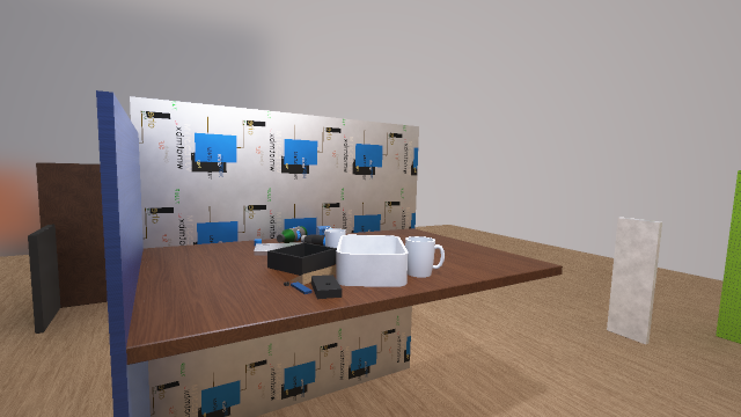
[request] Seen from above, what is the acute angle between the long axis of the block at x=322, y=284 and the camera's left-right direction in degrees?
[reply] 74 degrees
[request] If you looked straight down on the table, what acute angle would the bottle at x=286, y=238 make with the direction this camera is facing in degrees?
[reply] 24 degrees
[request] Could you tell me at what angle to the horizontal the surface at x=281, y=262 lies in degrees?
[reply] 90 degrees
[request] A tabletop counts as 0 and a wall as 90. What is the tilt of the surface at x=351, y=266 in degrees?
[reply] 90 degrees
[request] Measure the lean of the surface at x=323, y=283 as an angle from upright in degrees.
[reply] 90 degrees
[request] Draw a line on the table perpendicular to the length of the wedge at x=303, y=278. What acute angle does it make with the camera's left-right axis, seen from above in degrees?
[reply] 38 degrees
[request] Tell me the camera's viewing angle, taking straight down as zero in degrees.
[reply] 84 degrees
